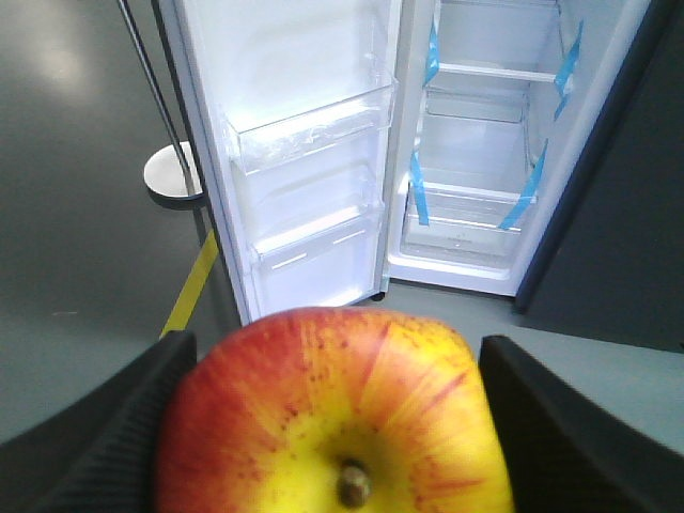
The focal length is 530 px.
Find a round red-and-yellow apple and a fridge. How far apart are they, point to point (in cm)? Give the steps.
Round red-and-yellow apple: at (322, 410), depth ≈ 9.1 cm
Fridge: at (378, 141), depth ≈ 97.1 cm
Difference across the image ≈ 22.2 cm
Depth difference = 97.1 − 9.1 = 88.0 cm
Straight-line distance = √(difference across the image² + depth difference²) = √(22.2² + 88.0²) = 90.8 cm
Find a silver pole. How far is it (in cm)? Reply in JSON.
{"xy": [188, 181], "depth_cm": 175.1}
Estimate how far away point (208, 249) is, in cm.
159.5
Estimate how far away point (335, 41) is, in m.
0.81
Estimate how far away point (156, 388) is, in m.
0.09
